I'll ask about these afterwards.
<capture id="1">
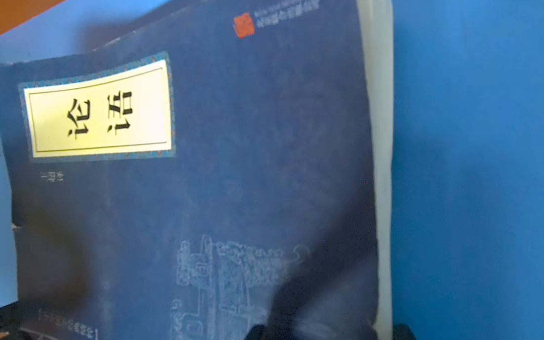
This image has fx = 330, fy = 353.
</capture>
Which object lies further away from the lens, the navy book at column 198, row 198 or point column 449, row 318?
The navy book at column 198, row 198
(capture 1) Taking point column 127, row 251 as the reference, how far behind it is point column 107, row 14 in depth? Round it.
Approx. 0.07m
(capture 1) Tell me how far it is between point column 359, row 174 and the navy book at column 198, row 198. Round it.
Approx. 0.06m
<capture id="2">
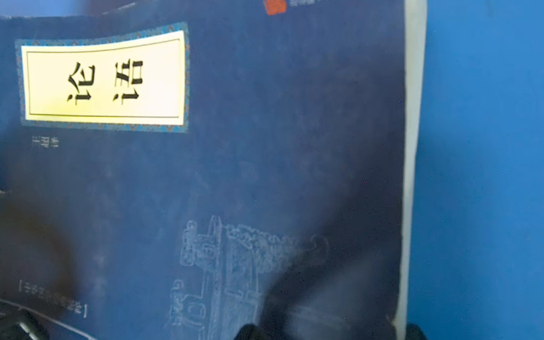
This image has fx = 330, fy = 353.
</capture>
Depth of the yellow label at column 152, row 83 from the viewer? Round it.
Approx. 0.13m
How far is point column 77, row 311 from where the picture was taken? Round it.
Approx. 0.15m
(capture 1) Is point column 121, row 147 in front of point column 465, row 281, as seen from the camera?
No
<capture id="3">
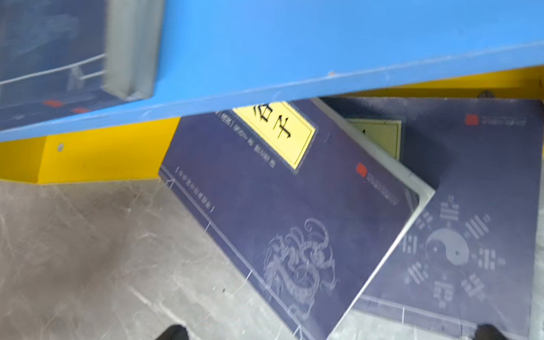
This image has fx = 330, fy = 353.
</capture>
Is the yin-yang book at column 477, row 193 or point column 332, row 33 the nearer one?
Point column 332, row 33
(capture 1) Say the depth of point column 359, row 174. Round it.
Approx. 0.07m
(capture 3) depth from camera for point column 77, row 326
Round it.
Approx. 0.36m
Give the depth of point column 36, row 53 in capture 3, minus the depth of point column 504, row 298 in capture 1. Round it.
0.07m
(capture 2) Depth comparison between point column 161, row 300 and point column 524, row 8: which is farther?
Point column 161, row 300
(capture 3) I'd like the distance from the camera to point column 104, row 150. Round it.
Approx. 0.37m
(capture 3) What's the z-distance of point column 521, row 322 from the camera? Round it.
Approx. 0.16m
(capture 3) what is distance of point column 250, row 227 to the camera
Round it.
Approx. 0.25m
